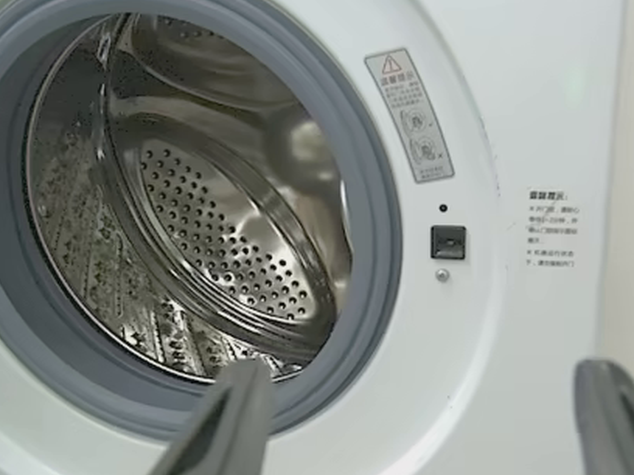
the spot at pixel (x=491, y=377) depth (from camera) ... 48.5 centimeters
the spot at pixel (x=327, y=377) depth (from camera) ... 54.1 centimeters
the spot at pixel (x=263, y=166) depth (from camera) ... 92.8 centimeters
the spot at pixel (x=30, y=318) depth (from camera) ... 62.7 centimeters
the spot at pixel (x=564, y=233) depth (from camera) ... 44.6 centimeters
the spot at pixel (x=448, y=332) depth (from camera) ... 50.5 centimeters
